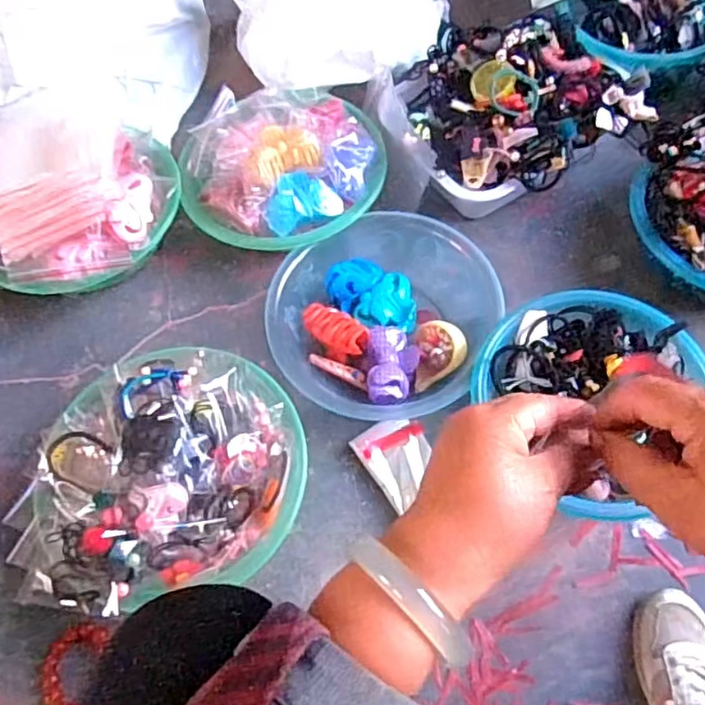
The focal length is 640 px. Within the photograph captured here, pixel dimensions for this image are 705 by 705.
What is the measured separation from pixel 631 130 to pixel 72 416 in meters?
0.66

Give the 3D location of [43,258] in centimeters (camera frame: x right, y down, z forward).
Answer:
(-32.4, -9.8, 69.6)

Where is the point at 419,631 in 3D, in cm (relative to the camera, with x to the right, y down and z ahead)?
(2.9, 11.8, 27.0)

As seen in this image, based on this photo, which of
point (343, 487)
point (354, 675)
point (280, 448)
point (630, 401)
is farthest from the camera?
point (343, 487)

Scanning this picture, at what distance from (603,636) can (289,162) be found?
0.65 metres

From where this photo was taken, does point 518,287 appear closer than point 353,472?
No

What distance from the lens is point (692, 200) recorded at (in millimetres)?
663

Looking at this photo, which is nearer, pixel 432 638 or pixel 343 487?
pixel 432 638

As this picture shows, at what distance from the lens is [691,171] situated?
26.16 inches

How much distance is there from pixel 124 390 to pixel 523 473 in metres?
0.42

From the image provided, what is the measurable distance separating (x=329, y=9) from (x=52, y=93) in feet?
1.20

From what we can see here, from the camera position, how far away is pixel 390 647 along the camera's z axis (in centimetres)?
26.6

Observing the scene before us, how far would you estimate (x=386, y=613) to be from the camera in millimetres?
271

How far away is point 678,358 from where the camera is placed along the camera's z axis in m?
0.60

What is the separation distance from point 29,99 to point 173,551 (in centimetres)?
57.7

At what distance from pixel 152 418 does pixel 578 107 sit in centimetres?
56.4

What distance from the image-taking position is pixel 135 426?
22.72 inches

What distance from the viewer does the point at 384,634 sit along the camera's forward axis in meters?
0.27

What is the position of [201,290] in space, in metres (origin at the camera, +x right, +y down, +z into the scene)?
(-0.178, -0.074, 0.772)

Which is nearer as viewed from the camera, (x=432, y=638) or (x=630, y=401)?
(x=432, y=638)

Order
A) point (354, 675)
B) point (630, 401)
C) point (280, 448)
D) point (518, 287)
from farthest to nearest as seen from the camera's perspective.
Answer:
point (518, 287) > point (280, 448) > point (630, 401) > point (354, 675)

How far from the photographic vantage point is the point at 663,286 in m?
0.70

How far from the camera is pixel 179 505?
0.57 m
